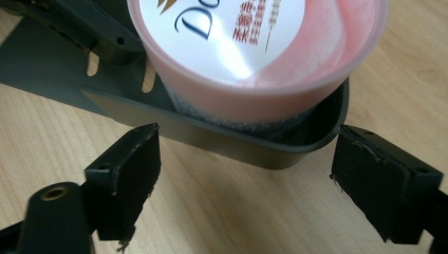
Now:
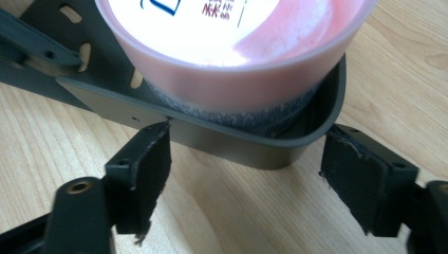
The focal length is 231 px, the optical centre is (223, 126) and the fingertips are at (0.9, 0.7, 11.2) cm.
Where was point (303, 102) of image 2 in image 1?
[311, 111]
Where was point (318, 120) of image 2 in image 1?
[323, 126]
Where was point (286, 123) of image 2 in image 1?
[293, 129]
